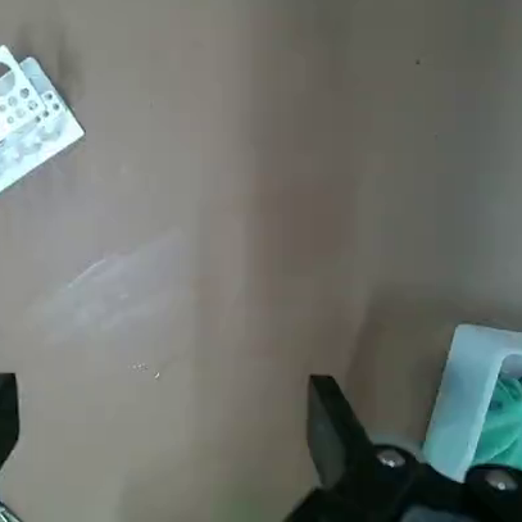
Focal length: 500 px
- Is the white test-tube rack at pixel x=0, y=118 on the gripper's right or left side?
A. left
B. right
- A.
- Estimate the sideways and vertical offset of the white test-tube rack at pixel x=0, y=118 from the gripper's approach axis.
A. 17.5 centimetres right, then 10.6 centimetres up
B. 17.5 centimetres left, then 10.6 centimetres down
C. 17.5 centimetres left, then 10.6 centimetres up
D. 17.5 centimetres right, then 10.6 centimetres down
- C.
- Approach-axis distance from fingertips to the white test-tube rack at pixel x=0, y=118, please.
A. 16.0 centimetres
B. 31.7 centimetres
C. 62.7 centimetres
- B.
